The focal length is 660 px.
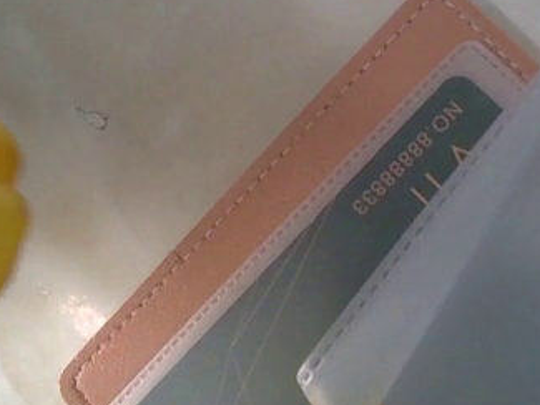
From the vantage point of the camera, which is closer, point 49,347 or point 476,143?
point 476,143

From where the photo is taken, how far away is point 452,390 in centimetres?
10.2

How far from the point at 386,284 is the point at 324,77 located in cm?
4.1

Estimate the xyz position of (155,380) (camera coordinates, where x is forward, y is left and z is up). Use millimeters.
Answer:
(124, 21, -33)

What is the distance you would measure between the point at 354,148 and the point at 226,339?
0.136ft

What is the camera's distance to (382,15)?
12.1cm

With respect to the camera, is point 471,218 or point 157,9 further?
point 157,9

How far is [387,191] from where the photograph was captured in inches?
4.48

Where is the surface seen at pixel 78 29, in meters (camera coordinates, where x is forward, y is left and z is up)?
(0.139, 0.039, 0.036)

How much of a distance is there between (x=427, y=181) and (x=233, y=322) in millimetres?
43

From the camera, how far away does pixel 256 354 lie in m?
0.117

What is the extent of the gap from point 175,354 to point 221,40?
0.199ft

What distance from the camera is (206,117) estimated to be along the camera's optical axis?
5.10 inches

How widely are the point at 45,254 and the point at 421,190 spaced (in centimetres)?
7.7

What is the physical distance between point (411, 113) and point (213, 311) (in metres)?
0.051

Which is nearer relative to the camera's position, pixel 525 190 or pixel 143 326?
pixel 525 190

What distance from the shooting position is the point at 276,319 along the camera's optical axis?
117 mm

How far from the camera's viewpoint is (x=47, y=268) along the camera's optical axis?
13.7 cm

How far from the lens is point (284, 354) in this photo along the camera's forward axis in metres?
0.115

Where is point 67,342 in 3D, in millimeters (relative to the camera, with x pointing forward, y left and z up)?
(134, 40, -28)

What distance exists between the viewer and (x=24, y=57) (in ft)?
0.466
